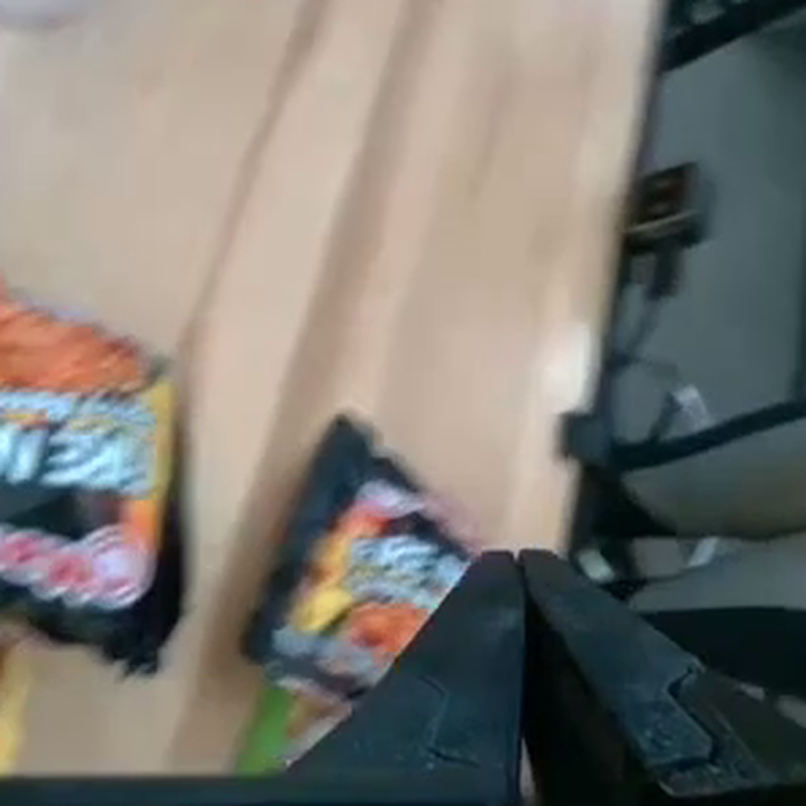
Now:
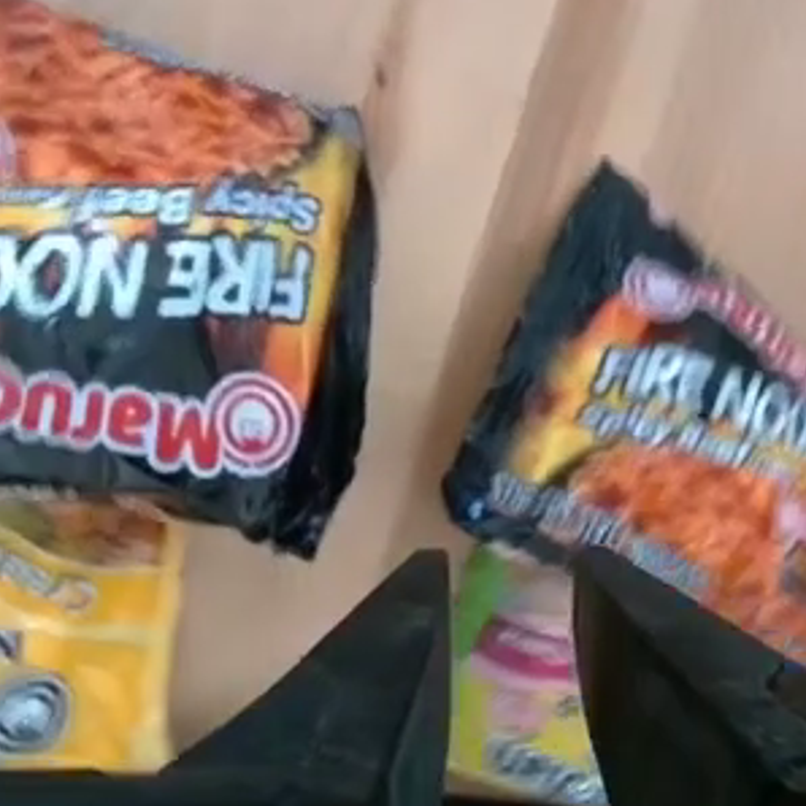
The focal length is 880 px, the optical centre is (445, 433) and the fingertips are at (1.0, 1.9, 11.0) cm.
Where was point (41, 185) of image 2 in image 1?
out of view
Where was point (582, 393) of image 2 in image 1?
[340, 568]
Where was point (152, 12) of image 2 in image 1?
[30, 279]
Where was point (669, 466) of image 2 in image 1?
[406, 619]
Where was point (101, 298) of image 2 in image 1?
[4, 466]
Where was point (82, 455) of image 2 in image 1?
out of view
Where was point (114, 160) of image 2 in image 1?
[13, 374]
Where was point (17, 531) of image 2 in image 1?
out of view
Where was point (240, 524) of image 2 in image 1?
[105, 641]
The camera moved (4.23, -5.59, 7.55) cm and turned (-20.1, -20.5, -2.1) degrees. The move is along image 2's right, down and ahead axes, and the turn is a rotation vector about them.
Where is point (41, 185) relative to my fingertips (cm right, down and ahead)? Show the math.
Same point in image 1: out of view, so can't triangulate
Estimated depth ≈ 18.4 cm
Right of the camera = (x - centre x) · depth / focal length = (41 - 445) · 18.4 / 880 = -8.4 cm
Down from the camera = (y - centre y) · depth / focal length = (185 - 433) · 18.4 / 880 = -5.2 cm
Offset = (right, down, depth) - fingertips = (-8.4, -5.2, 18.4) - (1.0, 1.9, 11.0) = (-9.4, -7.1, 7.4) cm
If I closed now, would that point be between the fingertips? no
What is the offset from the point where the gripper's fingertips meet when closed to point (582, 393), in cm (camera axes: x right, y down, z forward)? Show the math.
Same point in image 1: (340, 568)
Lens distortion: small
Without the rotation = (340, 568) rotated by (20.1, 20.5, 2.1) degrees = (664, 254)
Shift in y = 254 - 393 = -139 px
Pixels from centre = 254 - 433 = -179 px
Depth = (focal length · move down - pixels from centre · move ahead) / shift = (880 · (-5.59) - (-179) · 7.55) / (-139) = (-4919.2 - (-1351.45)) / (-139) = -3567.75 / (-139) = 25.7 cm
Right of the camera = (x - centre x) · depth / focal length = (582 - 445) · 25.7 / 880 = 4.0 cm
Down from the camera = (y - centre y) · depth / focal length = (393 - 433) · 25.7 / 880 = -1.2 cm
Offset = (right, down, depth) - fingertips = (4.0, -1.2, 25.7) - (1.0, 1.9, 11.0) = (3.0, -3.1, 14.7) cm
If I closed now, would that point be between the fingertips? no
